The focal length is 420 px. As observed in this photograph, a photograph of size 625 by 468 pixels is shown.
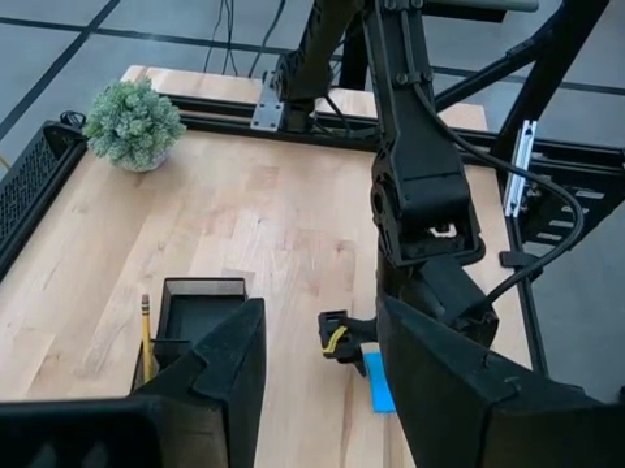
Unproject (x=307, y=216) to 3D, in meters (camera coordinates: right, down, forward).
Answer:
(-0.009, -0.028, 0.678)

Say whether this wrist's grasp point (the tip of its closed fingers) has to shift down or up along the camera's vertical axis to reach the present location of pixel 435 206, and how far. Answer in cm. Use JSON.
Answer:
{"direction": "up", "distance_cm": 4.2}

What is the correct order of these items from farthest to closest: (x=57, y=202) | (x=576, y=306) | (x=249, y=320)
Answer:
(x=576, y=306) → (x=57, y=202) → (x=249, y=320)

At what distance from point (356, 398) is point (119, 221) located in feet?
1.425

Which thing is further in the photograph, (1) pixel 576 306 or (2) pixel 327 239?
(1) pixel 576 306

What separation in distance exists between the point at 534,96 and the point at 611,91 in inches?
94.70

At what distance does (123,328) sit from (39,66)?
2383mm

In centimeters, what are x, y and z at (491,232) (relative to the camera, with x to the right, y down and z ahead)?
(28.4, -0.3, 68.9)

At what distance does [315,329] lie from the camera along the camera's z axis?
1.839 ft

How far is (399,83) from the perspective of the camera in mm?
358

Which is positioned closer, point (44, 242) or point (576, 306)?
point (44, 242)

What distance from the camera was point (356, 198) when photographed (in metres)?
0.709

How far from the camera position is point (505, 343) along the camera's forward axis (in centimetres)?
57.2

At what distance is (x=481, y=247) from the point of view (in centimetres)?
36.8

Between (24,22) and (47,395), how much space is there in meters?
2.948

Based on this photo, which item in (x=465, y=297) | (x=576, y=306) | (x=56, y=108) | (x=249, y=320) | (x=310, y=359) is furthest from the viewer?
(x=56, y=108)

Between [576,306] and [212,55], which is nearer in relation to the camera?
[576,306]

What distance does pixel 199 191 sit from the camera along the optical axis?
0.689 m

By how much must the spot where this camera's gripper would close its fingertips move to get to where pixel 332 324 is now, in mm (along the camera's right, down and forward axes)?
(19, 80, 358)

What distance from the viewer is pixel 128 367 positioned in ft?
1.660

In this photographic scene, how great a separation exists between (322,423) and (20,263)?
47.6 centimetres

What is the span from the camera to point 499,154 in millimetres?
750

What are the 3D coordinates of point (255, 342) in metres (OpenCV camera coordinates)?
(-0.011, 0.021, 0.081)

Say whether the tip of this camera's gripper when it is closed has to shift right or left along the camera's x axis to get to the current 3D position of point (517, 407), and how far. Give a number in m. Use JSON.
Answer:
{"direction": "right", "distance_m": 0.025}

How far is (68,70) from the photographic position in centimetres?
224.4

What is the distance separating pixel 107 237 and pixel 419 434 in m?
0.631

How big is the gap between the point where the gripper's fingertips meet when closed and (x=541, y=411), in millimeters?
63
